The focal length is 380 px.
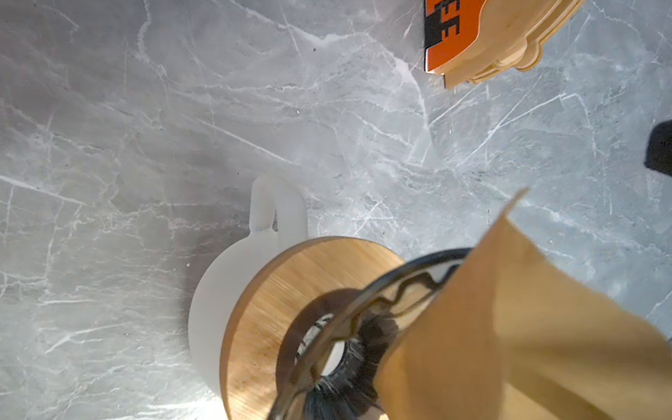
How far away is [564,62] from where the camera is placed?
0.38m

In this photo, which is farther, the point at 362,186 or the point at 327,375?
the point at 362,186

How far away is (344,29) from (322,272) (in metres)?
0.18

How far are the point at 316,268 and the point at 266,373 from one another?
42 millimetres

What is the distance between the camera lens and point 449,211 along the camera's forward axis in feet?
1.04

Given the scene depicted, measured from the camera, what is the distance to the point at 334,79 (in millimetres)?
268

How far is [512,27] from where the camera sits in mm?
279

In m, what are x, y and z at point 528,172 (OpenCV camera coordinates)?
(0.162, -0.028, 0.363)

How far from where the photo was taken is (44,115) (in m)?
0.18

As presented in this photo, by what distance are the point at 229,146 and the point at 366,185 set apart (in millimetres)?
100

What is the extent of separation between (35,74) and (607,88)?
1.534 ft

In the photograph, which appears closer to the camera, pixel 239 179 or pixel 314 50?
pixel 239 179

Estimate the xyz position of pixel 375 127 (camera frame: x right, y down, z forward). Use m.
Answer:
(0.025, -0.054, 0.284)

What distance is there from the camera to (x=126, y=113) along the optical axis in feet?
0.67

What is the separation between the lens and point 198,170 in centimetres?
22.2

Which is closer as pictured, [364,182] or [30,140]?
[30,140]

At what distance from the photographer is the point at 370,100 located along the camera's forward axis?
0.926 ft
